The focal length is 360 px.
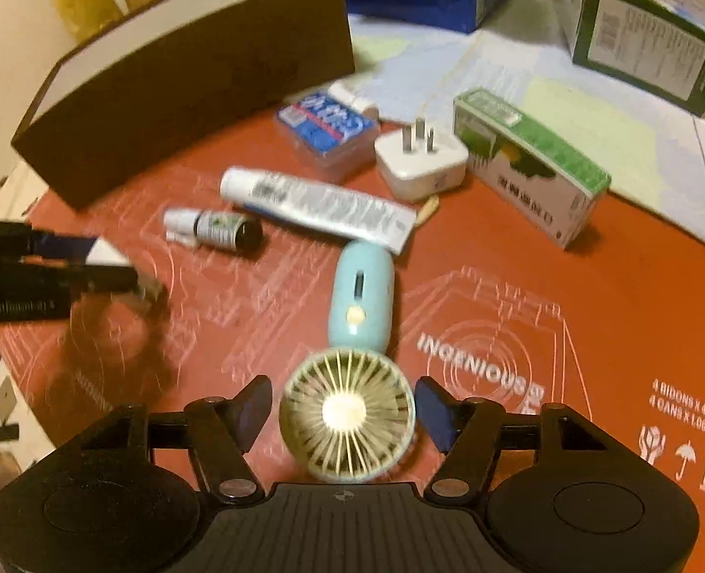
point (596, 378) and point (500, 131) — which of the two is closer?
point (596, 378)

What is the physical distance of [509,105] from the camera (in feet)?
0.691

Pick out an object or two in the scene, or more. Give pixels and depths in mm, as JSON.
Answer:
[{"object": "small pale-green handheld fan", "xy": [348, 414], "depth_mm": 138}]

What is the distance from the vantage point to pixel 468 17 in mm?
331

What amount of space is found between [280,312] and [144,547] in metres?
0.187

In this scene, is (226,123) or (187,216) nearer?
(187,216)

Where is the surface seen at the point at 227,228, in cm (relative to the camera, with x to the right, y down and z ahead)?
(-8.2, -3.9, 22.8)

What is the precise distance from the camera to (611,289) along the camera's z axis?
199mm

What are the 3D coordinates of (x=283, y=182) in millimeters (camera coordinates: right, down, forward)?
(-48, -73, 242)

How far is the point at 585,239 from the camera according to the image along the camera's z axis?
218 millimetres

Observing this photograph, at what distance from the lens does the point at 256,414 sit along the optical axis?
10.9 cm

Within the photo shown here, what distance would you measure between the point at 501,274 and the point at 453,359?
6.5 centimetres

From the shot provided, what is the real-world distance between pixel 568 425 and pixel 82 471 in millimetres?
110

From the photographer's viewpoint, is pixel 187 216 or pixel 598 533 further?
pixel 187 216

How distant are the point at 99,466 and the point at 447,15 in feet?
1.631

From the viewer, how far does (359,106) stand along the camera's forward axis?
0.901 ft

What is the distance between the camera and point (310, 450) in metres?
0.132

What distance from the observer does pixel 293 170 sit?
279mm
